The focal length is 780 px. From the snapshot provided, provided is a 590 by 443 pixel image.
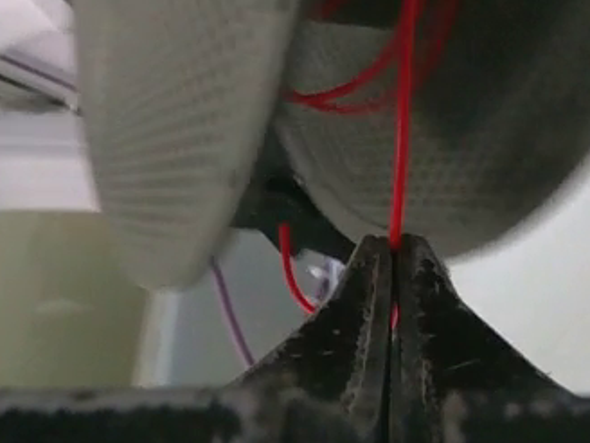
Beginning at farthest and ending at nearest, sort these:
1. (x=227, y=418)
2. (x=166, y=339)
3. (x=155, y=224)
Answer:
(x=166, y=339)
(x=155, y=224)
(x=227, y=418)

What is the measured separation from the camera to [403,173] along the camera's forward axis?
17.9 centimetres

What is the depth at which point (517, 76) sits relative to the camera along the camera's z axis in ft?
0.477

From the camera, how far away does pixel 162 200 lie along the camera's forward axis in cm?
14.7

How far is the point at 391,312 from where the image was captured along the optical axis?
104mm

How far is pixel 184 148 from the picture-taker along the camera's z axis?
0.137 m

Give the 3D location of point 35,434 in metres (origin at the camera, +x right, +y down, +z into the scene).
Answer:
(-0.011, 0.009, 0.036)

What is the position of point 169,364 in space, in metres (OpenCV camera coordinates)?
(-0.141, 0.164, 0.943)

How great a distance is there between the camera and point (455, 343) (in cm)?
9.0

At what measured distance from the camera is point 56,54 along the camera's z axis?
825 mm

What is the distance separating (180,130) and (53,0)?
31.1cm

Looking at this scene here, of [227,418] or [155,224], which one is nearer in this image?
[227,418]

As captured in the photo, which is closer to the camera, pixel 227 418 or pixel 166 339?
pixel 227 418

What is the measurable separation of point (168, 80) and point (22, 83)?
2.437ft

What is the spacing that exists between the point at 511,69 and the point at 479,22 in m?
0.015

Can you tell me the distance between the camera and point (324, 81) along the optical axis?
212mm

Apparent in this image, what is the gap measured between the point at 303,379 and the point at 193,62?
6.8cm

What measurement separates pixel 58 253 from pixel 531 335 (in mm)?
1488

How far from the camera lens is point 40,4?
0.417 metres

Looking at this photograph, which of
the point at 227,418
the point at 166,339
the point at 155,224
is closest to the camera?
the point at 227,418

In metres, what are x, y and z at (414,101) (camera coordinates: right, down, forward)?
(0.028, -0.028, 0.176)

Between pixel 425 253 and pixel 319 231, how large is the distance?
1.312 feet
